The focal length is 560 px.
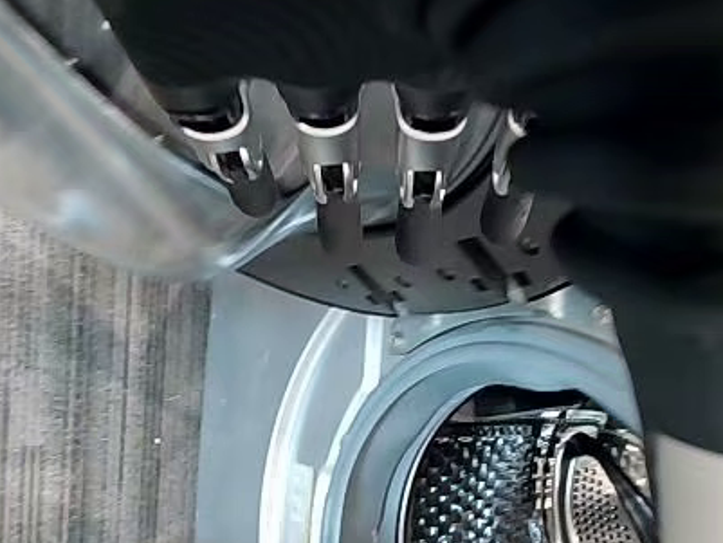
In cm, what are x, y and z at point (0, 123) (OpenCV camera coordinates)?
(-14.1, -5.6, 24.4)

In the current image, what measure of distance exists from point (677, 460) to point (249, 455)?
455mm

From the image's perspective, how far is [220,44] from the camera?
8.4cm

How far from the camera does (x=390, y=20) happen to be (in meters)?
0.071

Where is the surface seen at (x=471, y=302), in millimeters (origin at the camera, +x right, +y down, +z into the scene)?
(61, 17, 310)

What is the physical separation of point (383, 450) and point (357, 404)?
4.0cm

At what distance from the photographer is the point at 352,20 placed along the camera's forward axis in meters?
0.072

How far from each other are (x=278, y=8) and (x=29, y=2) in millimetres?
202

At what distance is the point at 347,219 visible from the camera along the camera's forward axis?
18.1cm

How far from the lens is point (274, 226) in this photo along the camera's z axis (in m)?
0.262

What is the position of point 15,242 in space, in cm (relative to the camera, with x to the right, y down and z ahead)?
(-30.9, -2.2, 53.9)

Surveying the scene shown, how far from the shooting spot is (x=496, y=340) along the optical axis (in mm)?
310

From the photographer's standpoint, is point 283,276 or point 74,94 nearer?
point 74,94

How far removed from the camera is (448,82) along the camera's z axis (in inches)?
2.99

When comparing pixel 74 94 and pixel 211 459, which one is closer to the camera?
pixel 74 94

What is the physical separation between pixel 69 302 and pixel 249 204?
45.5 centimetres

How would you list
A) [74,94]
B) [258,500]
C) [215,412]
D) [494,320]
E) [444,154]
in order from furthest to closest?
[215,412], [258,500], [494,320], [74,94], [444,154]

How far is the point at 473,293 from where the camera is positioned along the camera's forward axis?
0.991 feet

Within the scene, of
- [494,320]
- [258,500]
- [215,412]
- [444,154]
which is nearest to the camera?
[444,154]

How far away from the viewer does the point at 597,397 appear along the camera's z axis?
0.854 ft

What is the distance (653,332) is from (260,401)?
1.468 ft

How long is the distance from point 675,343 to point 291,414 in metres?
0.405

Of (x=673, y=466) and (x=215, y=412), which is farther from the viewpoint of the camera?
(x=215, y=412)
